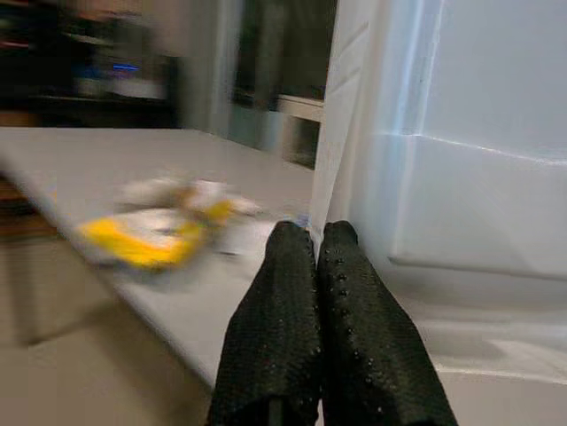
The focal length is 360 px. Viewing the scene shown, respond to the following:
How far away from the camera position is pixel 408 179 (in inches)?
3.75

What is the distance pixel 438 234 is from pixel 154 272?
36.3 cm

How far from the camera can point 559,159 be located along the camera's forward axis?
91 millimetres

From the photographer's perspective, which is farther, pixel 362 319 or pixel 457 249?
pixel 457 249

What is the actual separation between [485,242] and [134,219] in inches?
17.03

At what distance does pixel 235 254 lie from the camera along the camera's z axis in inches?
17.24

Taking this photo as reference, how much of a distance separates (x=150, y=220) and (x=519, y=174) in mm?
424

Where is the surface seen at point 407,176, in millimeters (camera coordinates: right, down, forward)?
(33, -8, 95)

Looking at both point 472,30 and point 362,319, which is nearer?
point 362,319

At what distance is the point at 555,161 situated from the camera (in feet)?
0.306

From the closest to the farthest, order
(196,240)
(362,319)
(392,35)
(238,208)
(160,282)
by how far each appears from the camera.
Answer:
(362,319), (392,35), (160,282), (196,240), (238,208)

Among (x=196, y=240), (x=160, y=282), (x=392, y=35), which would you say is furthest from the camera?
(x=196, y=240)

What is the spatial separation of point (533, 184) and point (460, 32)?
46mm

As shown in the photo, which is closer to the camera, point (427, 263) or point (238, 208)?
point (427, 263)

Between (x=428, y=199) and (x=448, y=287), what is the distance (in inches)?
1.03

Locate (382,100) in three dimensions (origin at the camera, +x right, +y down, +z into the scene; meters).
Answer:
(0.026, -0.028, 0.095)

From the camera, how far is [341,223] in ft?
0.287

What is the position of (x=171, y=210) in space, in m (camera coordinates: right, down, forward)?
(-0.153, 0.004, 0.489)

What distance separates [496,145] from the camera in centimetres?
10.0

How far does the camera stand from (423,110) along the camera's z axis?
97 mm

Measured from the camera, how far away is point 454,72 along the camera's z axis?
9.8 cm

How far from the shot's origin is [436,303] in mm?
102

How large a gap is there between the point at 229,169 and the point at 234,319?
81.7 centimetres
